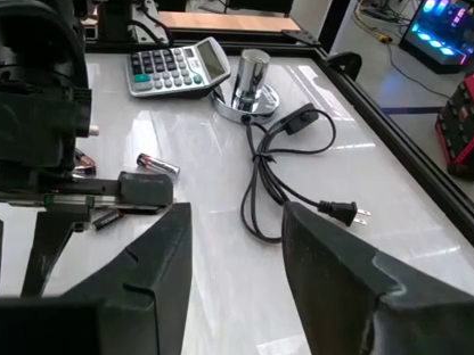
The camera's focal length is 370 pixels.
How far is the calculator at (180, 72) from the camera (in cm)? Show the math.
Physical size ≈ 14.3 cm
Edge pixels: (129, 83), (228, 62)
Size in the image = √((228 − 129)² + (83 − 62)²) = 101 px
Distance = focal length × physical size / size in the image = 370 × 14.3 / 101 = 52.4 cm
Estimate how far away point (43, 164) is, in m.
0.166
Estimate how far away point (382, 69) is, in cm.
273.9
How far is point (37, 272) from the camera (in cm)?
19.8
